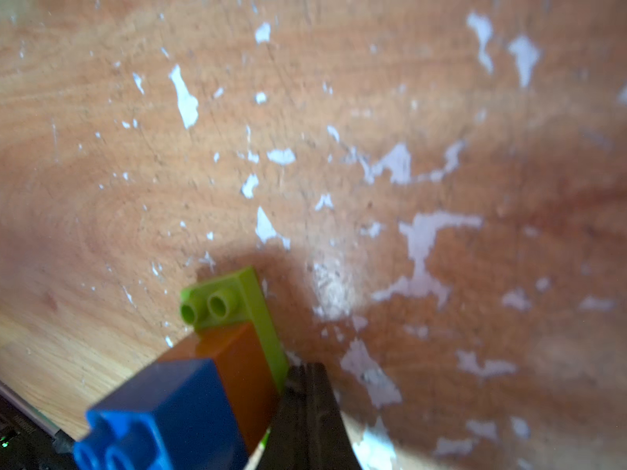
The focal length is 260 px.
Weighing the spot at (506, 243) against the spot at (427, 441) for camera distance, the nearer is the spot at (506, 243).
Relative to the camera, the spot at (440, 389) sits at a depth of 3 in.
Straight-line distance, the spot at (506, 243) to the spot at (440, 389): 2 in.
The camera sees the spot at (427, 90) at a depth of 3 in.
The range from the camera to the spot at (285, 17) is 3 in.
